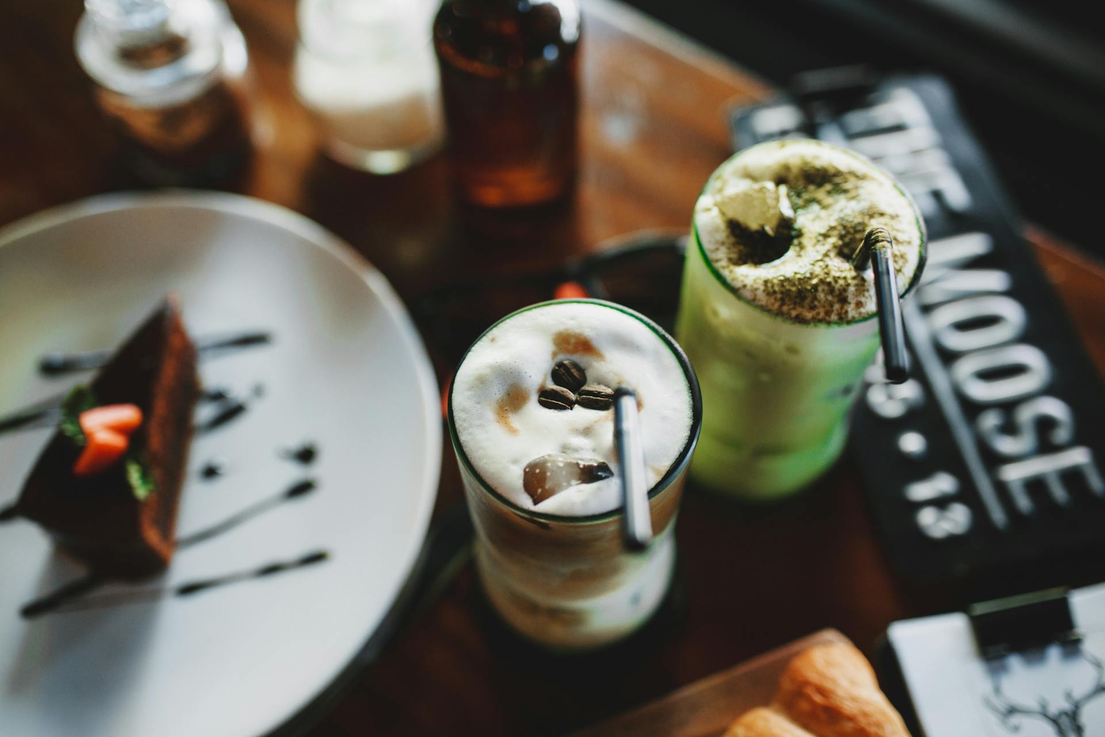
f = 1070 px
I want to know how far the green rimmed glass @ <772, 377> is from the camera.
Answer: Close to 35.3 centimetres.
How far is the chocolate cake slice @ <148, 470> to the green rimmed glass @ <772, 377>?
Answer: Close to 24.9 centimetres.
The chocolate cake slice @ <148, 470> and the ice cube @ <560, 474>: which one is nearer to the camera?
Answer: That's the ice cube.
